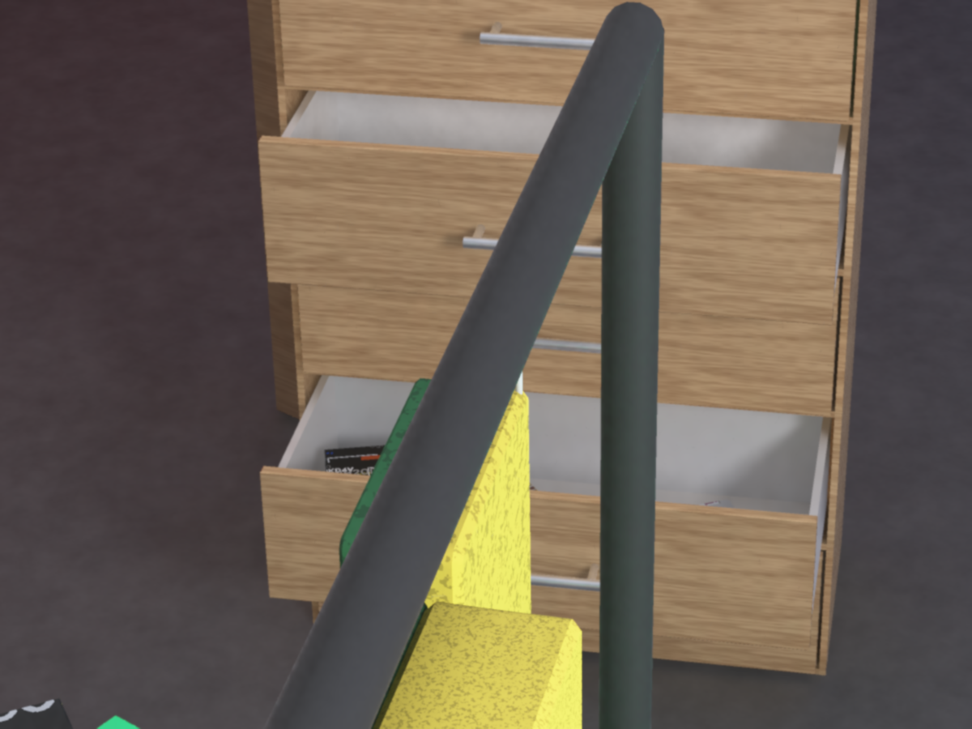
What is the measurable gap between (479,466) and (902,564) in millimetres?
2343

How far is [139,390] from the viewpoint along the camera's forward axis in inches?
124.62

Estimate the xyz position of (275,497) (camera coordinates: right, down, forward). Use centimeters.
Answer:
(-20.4, 12.9, 243.1)

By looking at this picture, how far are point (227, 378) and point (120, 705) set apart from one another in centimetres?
66.1

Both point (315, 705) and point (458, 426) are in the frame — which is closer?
point (315, 705)

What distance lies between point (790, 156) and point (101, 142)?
157.1cm

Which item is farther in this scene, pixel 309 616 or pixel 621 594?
pixel 309 616

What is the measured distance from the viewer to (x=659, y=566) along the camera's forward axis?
2.387m

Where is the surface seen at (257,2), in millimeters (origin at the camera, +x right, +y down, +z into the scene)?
(-257, -408, 2825)

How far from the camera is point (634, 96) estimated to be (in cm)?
67.8

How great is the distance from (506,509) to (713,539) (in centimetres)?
178.3

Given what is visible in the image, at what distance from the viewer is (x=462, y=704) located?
18.72 inches

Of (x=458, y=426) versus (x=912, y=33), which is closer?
(x=458, y=426)

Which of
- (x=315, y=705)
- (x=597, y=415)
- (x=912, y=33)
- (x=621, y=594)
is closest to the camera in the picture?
(x=315, y=705)

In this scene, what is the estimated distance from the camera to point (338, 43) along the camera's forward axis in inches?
92.93

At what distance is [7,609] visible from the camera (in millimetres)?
2770

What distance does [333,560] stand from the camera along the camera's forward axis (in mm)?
2457

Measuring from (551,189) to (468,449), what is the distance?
0.371 ft

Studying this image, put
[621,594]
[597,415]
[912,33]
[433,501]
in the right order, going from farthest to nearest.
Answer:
[912,33]
[597,415]
[621,594]
[433,501]

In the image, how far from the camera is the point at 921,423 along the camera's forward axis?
3065 mm

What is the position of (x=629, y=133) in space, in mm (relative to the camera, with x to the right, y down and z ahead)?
(42, -67, 727)

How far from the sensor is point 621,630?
818mm

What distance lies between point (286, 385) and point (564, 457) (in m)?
0.550
